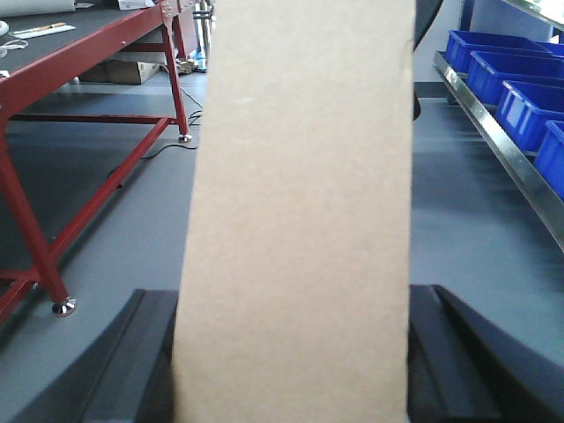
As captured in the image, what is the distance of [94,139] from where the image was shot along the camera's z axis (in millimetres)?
2612

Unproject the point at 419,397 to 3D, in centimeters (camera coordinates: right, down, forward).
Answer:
(2.5, 3.6, 7.9)

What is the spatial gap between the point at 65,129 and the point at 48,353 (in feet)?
5.820

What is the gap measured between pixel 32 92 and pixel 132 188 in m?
0.900

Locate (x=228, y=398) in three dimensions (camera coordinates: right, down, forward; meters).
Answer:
(-0.010, 0.038, 0.082)

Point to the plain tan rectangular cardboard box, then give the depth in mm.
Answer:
[300,176], 86 mm

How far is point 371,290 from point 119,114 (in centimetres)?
305.5

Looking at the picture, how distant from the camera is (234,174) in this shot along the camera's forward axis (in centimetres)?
8.7

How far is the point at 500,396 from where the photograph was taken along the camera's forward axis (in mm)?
71

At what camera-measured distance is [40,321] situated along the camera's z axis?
1.459 m

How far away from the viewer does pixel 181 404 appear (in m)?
0.082

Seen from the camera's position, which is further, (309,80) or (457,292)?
(457,292)

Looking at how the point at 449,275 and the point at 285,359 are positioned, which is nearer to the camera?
the point at 285,359

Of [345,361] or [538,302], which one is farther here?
[538,302]

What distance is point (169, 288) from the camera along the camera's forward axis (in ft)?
5.135

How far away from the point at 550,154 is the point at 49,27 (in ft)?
6.081

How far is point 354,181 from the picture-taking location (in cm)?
8.6

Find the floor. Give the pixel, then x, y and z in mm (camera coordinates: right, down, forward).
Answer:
(133, 202), at (-694, 29, 2035)

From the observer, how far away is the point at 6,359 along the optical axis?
1.341 metres
